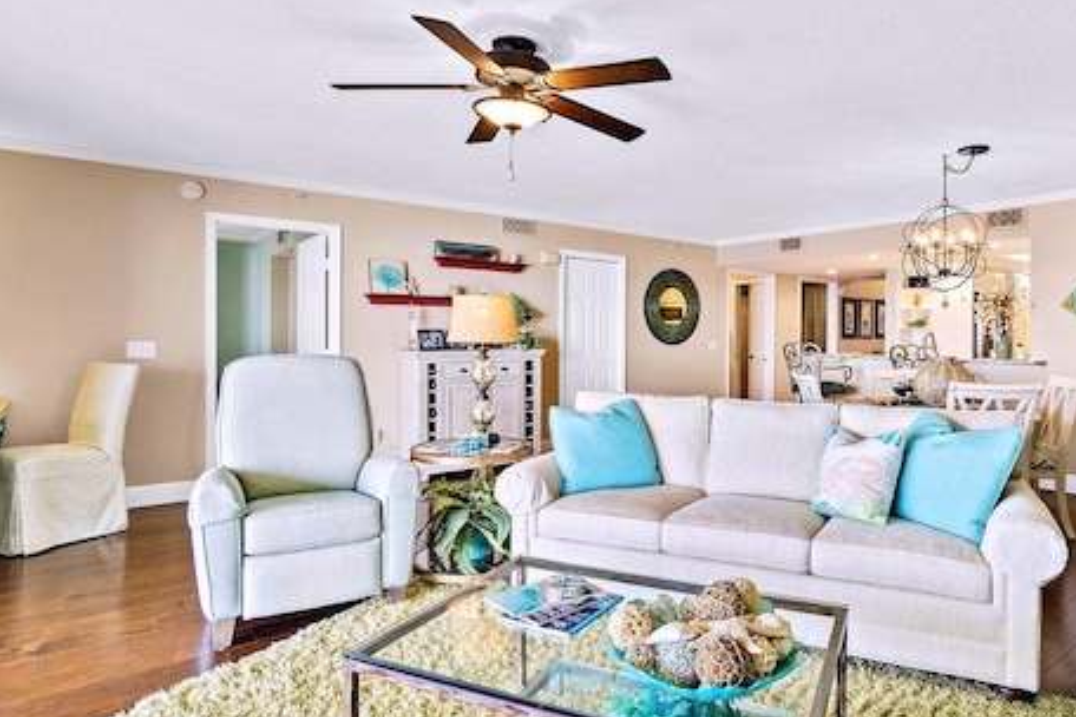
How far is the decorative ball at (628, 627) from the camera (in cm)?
147.0
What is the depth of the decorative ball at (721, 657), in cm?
132.0
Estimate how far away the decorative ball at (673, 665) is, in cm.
138.4
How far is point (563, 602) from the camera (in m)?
1.783
